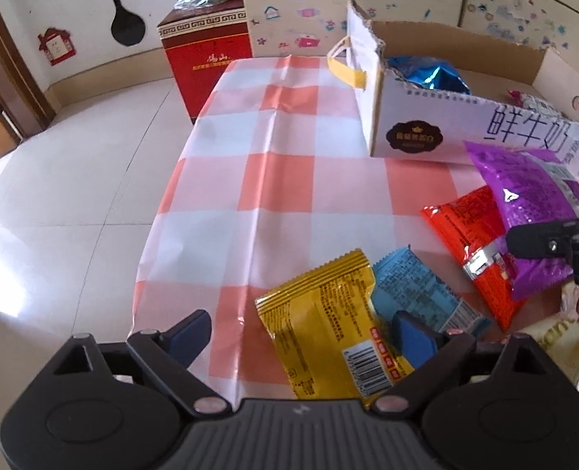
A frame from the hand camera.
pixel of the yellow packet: (325, 328)
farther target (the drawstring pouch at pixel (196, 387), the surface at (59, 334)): No drawstring pouch visible
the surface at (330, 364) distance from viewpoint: 13.0 centimeters
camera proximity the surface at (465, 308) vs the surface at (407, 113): The surface at (465, 308)
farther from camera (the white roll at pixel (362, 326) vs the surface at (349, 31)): No white roll visible
